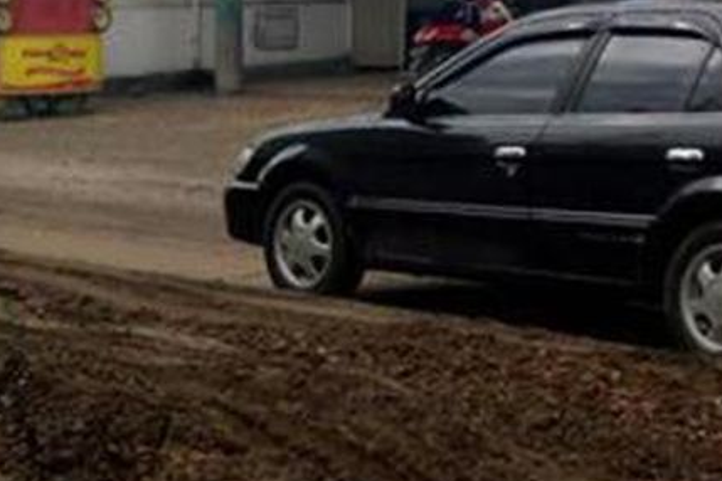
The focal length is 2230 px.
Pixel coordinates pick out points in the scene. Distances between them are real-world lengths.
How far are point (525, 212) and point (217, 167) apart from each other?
955 centimetres

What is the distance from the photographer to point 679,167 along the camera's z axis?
9226mm

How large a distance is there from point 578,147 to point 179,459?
10.6 feet

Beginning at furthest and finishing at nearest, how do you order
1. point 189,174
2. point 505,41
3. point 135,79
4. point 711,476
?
point 135,79, point 189,174, point 505,41, point 711,476

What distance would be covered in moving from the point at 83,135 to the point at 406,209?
1294 centimetres

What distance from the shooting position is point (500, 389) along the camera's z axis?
8.24 meters

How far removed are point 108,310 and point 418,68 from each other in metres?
10.7

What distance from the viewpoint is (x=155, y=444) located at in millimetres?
7221

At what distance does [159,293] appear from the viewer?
11.0 m

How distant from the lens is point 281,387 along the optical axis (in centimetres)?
818

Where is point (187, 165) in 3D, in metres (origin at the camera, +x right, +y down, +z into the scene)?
(-1.53, -0.66, 19.64)

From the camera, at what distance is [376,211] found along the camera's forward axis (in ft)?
35.5

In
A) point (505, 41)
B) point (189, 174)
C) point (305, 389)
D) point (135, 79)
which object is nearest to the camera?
point (305, 389)

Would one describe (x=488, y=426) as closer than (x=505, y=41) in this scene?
Yes

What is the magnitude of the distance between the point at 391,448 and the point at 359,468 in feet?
0.87

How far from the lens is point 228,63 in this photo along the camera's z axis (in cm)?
2685

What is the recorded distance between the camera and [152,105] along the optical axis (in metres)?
26.6

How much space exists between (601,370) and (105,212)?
801 cm

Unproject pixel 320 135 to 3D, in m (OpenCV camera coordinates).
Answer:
(-0.20, -0.53, 11.14)

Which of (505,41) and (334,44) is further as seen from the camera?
(334,44)

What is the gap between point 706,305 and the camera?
9110 millimetres

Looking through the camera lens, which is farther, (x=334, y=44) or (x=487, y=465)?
(x=334, y=44)

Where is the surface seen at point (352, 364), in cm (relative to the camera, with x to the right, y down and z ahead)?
(-3, 48, 873)
